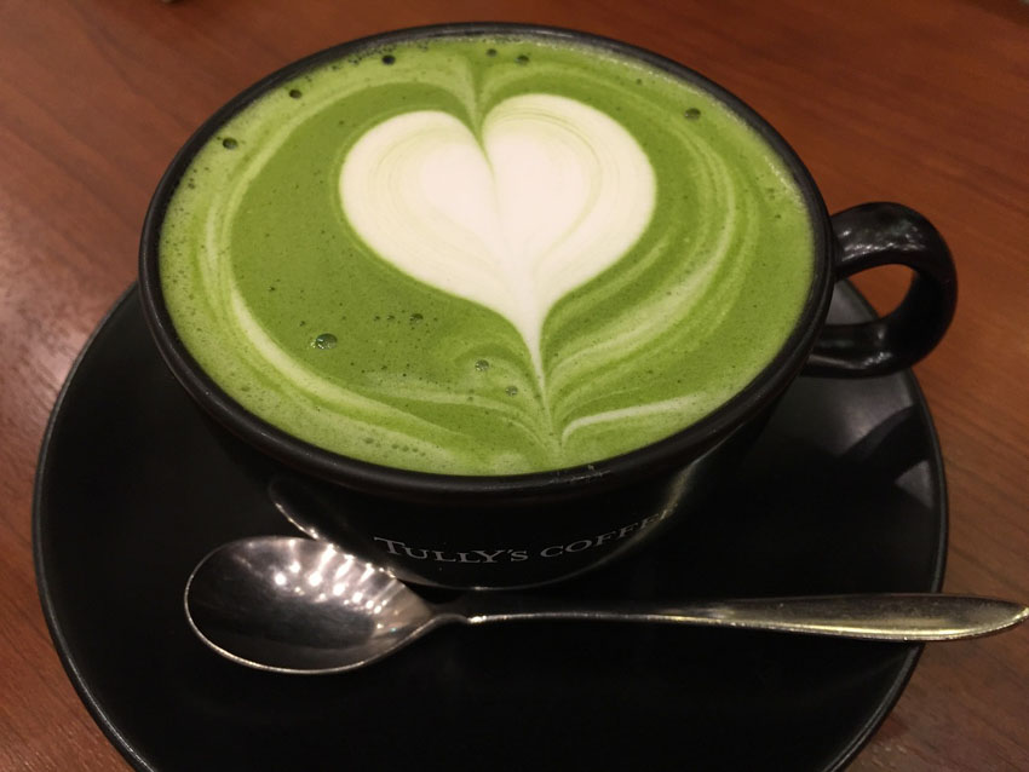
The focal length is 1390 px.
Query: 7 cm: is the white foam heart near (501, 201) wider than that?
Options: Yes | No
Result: No
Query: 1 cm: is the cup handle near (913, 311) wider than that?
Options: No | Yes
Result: Yes
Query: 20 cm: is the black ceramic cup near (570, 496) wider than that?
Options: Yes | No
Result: No
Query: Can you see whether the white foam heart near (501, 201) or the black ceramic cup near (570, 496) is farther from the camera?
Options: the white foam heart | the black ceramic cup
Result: the white foam heart
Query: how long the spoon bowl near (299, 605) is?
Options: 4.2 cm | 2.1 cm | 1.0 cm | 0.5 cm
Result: 4.2 cm
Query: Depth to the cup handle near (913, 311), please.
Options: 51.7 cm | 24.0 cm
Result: 24.0 cm
